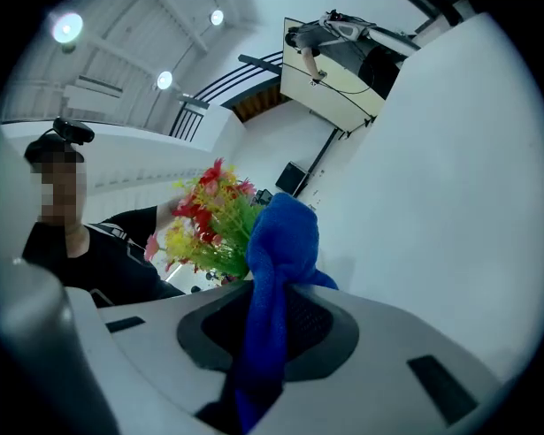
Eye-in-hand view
Need to know if the spot at x=265, y=161 is further from the camera than the spot at x=236, y=97. Reply YES or NO.
Answer:
YES
For this image, is the camera closer to the spot at x=268, y=133 or not, when compared with the spot at x=194, y=151? Reply YES or NO.
Answer:
NO
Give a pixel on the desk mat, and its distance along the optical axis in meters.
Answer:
Desk mat not found
For this image, determine the depth of the blue cloth. (Unit: meters)
Answer:
0.1
